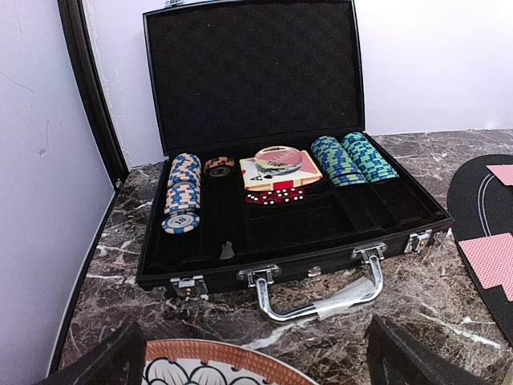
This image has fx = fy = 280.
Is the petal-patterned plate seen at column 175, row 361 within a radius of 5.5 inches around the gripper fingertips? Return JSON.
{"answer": true}
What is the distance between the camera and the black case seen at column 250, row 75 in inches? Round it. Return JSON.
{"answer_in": 14}
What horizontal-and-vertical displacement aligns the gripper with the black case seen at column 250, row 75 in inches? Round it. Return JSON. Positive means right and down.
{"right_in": 0, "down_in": -4}
